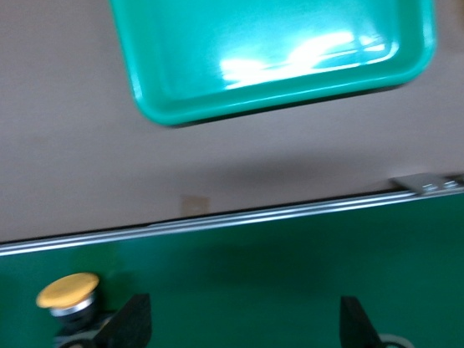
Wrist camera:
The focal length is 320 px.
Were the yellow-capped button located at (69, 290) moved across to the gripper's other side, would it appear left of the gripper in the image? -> no
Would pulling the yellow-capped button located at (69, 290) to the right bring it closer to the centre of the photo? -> yes
